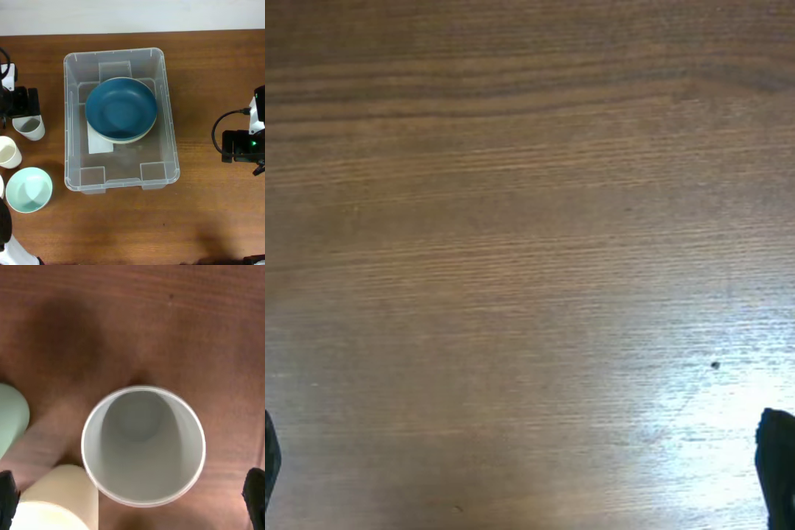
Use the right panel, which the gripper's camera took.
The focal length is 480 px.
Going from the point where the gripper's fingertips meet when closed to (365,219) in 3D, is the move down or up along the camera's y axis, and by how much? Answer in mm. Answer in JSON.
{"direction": "up", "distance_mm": 59}

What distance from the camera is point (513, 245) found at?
26.0 cm

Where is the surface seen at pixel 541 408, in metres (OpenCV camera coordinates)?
(0.006, 0.084, 0.282)

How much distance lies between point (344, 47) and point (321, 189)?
7.3 cm

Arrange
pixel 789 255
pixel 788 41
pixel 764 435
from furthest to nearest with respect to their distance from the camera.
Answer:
1. pixel 789 255
2. pixel 788 41
3. pixel 764 435

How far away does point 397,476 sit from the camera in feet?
0.951

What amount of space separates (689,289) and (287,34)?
249 millimetres

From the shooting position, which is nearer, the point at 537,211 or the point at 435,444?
the point at 537,211

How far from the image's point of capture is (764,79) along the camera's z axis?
24.5 centimetres

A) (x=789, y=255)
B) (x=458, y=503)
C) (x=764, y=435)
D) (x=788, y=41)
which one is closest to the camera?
(x=764, y=435)

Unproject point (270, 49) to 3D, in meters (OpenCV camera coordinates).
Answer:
(-0.132, -0.109, 0.234)

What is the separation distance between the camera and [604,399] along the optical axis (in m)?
0.282

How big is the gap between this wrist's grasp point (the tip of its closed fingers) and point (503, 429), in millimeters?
200

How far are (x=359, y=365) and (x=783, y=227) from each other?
9.76 inches

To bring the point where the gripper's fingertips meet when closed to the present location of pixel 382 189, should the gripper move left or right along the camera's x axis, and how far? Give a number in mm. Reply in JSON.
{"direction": "left", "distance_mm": 74}

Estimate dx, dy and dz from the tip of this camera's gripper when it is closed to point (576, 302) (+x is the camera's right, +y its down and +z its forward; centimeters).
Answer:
(3.0, -1.4, 17.3)

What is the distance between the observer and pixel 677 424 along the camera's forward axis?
0.287 m

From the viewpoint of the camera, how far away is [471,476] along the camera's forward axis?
0.954 feet

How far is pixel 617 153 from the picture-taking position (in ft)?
0.822

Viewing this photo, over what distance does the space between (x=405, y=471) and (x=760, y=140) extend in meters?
0.276

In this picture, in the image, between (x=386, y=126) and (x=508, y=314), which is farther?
(x=508, y=314)

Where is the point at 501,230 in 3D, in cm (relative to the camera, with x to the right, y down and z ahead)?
(-1.6, -1.9, 25.8)

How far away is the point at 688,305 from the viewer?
10.64 inches

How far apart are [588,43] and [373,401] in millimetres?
230

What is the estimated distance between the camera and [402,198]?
0.828 ft

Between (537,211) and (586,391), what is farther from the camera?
(586,391)

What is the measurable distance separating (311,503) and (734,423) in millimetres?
264
